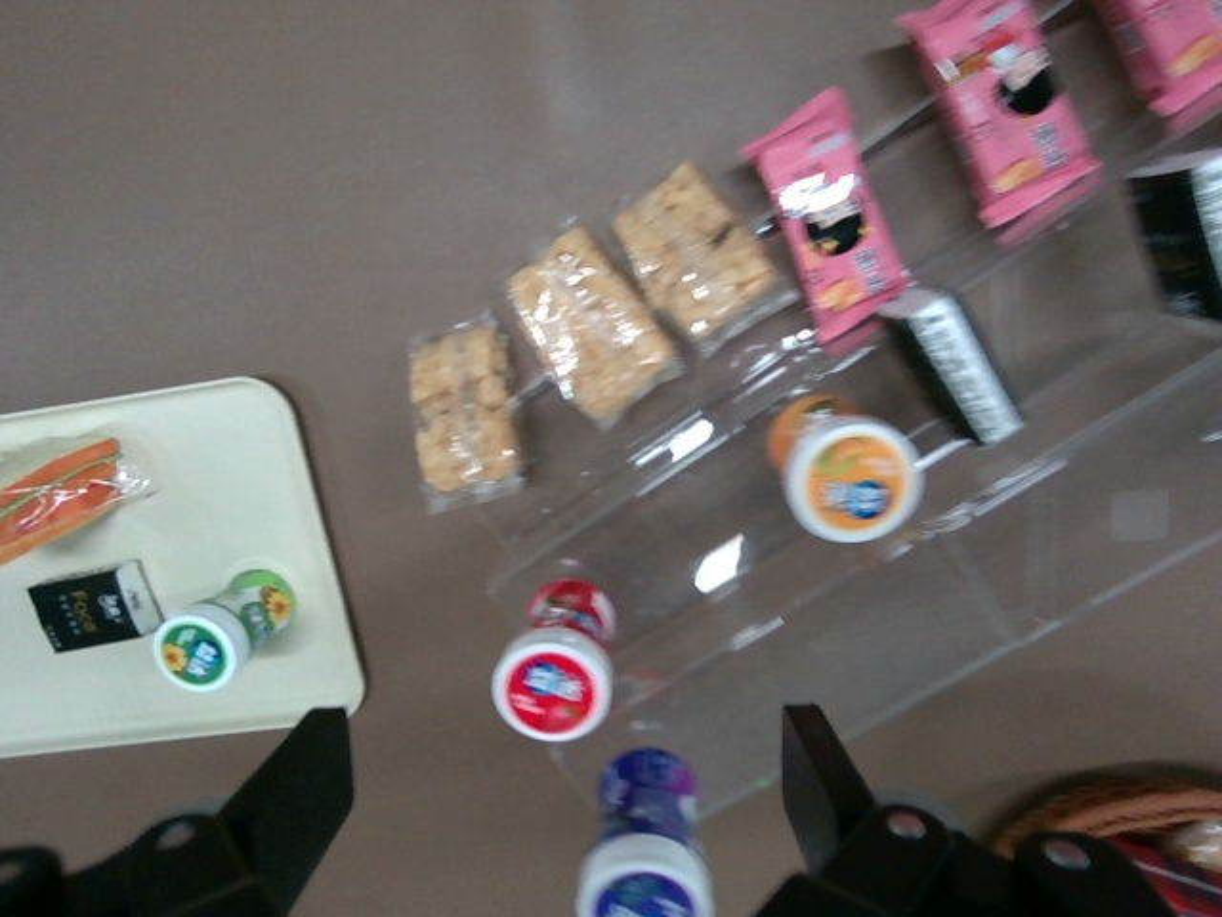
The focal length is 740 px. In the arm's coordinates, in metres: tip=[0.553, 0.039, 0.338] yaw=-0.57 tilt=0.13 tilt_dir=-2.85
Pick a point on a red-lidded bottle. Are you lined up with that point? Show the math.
Red-lidded bottle: pixel (554, 684)
Where the gripper would land: (652, 420)
Gap right in the image ≈ -0.039 m
Gap up in the image ≈ -0.098 m
Image right, in the arm's axes = (cos(yaw), sin(yaw)) = (cos(-0.57), sin(-0.57)) = (0.842, -0.540)
Image up, in the arm's axes = (-sin(yaw), cos(yaw)) = (0.540, 0.842)
Move = gap right × image right + gap up × image up = -0.039 × (0.842, -0.540) + (-0.098) × (0.540, 0.842) = (-0.086, -0.061) m
Goal = tip + move = (0.553, 0.039) + (-0.086, -0.061) = (0.467, -0.022) m
Length of the move = √((-0.086)² + (-0.061)²) = 0.105 m
Lined up (within 0.02 m)? 0.105 ≥ 0.02, so no
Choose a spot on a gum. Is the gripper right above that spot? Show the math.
Gum: pixel (218, 633)
Where the gripper would land: (652, 420)
Gap right in the image ≈ -0.270 m
Gap up in the image ≈ -0.120 m
Image right, in the arm's axes = (cos(yaw), sin(yaw)) = (cos(-0.57), sin(-0.57)) = (0.842, -0.540)
Image up, in the arm's axes = (-sin(yaw), cos(yaw)) = (0.540, 0.842)
Move = gap right × image right + gap up × image up = -0.270 × (0.842, -0.540) + (-0.120) × (0.540, 0.842) = (-0.292, 0.045) m
Goal = tip + move = (0.553, 0.039) + (-0.292, 0.045) = (0.261, 0.084) m
Length of the move = √((-0.292)² + 0.045²) = 0.295 m
Lined up (within 0.02 m)? 0.295 ≥ 0.02, so no
